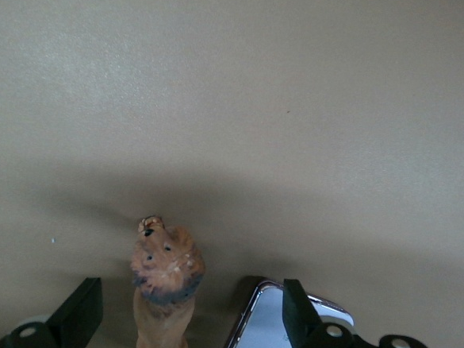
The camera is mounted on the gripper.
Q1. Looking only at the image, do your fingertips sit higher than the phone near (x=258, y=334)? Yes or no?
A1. yes

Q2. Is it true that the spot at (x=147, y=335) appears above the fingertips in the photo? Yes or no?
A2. no

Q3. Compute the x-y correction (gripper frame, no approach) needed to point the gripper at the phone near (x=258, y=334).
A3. 4.2 centimetres to the right, 5.5 centimetres down

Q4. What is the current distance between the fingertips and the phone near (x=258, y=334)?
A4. 8.0 centimetres

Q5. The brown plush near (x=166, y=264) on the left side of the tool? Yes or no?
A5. yes

